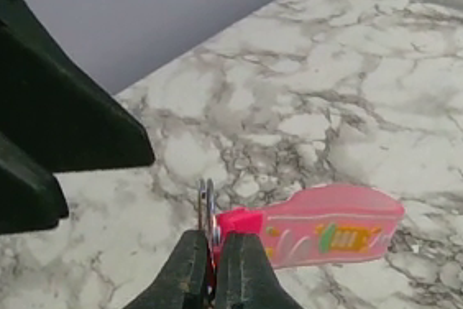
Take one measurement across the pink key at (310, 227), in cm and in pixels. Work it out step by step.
Actual span ~ 2.2 cm
Edges: (308, 189), (313, 263)
Span in pixels = sqrt((313 - 308)**2 + (263 - 189)**2) = 74 px
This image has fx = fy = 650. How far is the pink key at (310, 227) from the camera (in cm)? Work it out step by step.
Depth = focal length * actual span / span in pixels = 650 * 2.2 / 74 = 19.3 cm
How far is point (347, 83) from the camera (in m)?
0.687
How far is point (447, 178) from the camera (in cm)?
53.6
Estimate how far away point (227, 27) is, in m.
0.927
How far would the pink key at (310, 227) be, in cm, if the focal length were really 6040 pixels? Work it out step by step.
Depth = focal length * actual span / span in pixels = 6040 * 2.2 / 74 = 179.6 cm
